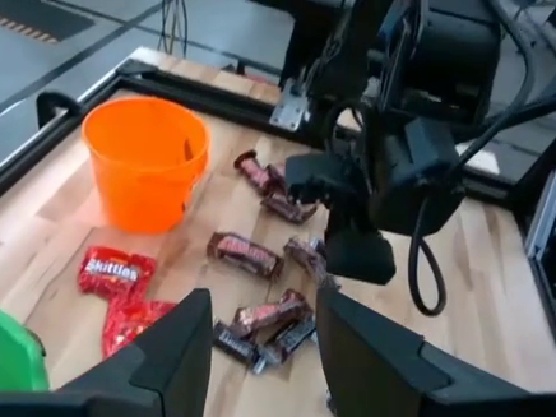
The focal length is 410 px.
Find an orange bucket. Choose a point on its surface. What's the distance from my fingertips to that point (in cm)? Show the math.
Where the fingertips would meet: pixel (266, 305), depth ~ 11.0 cm
Orange bucket: pixel (143, 133), depth ~ 55.0 cm
Ahead = object depth - fingertip depth = 55.0 - 11.0 = 44.0 cm
Right of the fingertips ~ -12.3 cm
Down from the fingertips ~ -15.3 cm
Distance = sqrt(ahead**2 + right**2 + down**2) = sqrt(44.0**2 + (-12.3)**2 + (-15.3)**2) = 48.2 cm
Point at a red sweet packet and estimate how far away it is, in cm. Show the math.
Location: (115, 274)
Edge pixels: (81, 267), (147, 282)
Size in pixels = sqrt((147 - 81)**2 + (282 - 267)**2) = 68 px
True size ~ 7.4 cm
Depth = focal length * true size / size in pixels = 410 * 7.4 / 68 = 44.6 cm
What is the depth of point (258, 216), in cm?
58.1
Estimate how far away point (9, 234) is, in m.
0.486
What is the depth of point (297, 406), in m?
0.404
